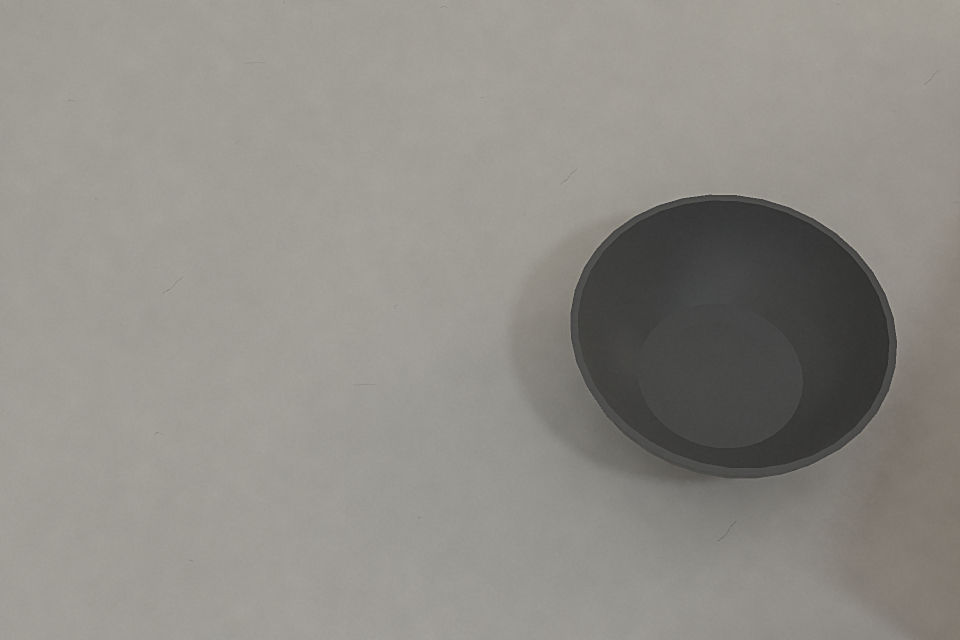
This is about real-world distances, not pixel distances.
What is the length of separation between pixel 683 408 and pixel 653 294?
0.052 meters

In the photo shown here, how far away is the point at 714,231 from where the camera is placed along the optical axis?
677 mm

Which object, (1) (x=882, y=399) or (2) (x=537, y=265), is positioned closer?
(1) (x=882, y=399)

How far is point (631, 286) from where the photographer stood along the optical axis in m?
0.673

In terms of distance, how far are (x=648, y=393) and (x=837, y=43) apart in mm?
217

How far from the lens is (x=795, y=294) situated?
0.677 metres

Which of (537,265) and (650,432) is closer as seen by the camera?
(650,432)

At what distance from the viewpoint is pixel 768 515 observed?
0.641 meters

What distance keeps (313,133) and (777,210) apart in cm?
21.6

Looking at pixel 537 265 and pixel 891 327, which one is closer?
pixel 891 327

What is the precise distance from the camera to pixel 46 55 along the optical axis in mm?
760

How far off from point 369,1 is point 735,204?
221 millimetres

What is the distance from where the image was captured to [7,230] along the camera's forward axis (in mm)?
709

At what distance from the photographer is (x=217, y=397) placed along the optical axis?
0.667 metres

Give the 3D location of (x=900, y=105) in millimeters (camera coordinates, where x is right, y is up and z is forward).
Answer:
(196, 100, 748)

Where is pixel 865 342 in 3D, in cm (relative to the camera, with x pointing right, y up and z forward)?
(15.6, -0.9, 64.9)

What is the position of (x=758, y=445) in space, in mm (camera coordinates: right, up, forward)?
(113, -51, 650)

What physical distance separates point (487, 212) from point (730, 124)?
123 mm

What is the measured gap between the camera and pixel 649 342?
67.6 centimetres

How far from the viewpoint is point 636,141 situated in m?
0.736

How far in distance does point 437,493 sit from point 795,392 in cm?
15.4
